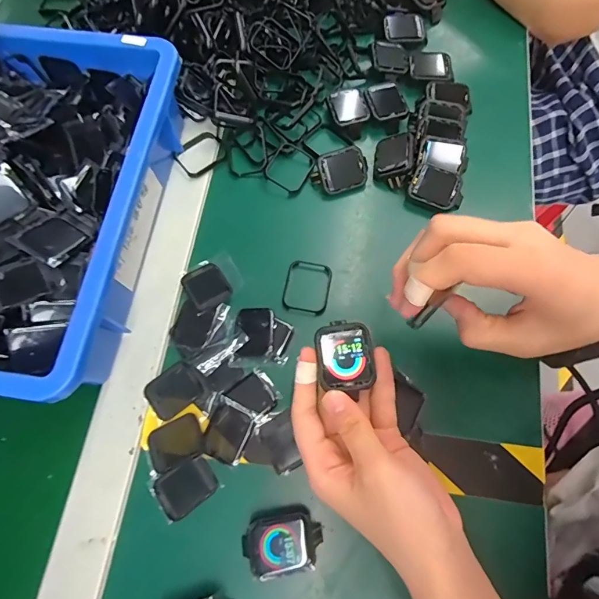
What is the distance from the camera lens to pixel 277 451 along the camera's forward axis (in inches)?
12.09

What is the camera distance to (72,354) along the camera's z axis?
255 mm

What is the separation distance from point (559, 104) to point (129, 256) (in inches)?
25.01

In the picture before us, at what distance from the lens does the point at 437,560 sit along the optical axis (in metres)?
0.208

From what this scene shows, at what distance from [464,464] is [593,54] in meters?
0.629

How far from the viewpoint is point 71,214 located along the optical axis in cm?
31.4

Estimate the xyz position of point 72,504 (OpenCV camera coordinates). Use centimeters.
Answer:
(-15.9, 14.3, 29.3)

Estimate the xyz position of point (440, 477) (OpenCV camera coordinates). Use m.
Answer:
(0.104, 0.131, 0.297)

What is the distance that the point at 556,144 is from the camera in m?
0.583

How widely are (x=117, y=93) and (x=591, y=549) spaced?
50.6 centimetres

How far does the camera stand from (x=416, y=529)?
0.210 meters

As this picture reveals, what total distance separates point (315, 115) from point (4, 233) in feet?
0.921

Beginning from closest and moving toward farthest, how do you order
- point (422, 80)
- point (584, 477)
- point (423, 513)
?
point (423, 513)
point (584, 477)
point (422, 80)

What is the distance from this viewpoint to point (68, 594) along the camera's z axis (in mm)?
294

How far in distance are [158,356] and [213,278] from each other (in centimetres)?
7.6

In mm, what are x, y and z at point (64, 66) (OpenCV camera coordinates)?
(-203, -202, 352)

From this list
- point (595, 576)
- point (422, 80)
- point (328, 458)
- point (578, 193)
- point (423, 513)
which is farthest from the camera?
point (578, 193)

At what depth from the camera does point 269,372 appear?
1.044 feet

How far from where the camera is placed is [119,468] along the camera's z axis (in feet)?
1.014

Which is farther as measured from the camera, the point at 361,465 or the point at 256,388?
the point at 256,388

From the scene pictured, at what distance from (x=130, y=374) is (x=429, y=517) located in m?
0.233

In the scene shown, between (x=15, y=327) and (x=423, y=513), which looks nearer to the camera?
(x=423, y=513)
